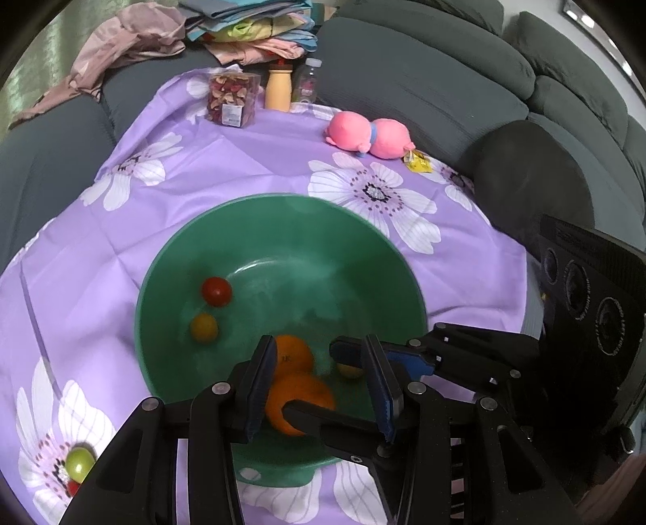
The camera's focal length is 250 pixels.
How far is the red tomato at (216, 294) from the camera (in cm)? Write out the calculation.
True size: about 2.7 cm
Edges: (216, 276), (216, 307)
Size in pixels = 307 - 276 = 31 px
Depth = focal length * true size / size in pixels = 250 * 2.7 / 31 = 21.8 cm
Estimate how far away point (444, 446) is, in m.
0.049
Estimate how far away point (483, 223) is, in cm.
44.0
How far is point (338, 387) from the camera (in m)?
0.193
